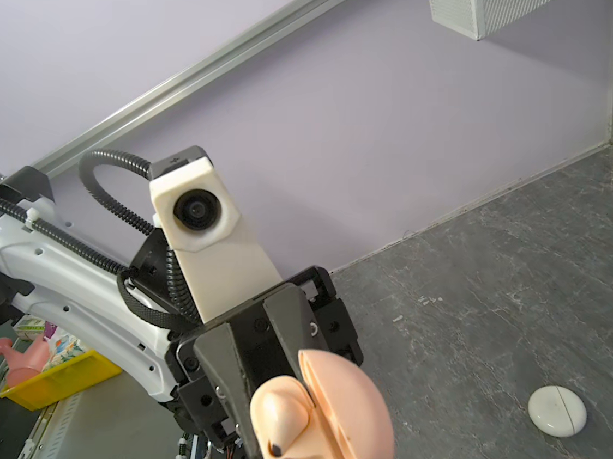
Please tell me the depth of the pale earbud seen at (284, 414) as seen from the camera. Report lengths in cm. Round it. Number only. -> 11
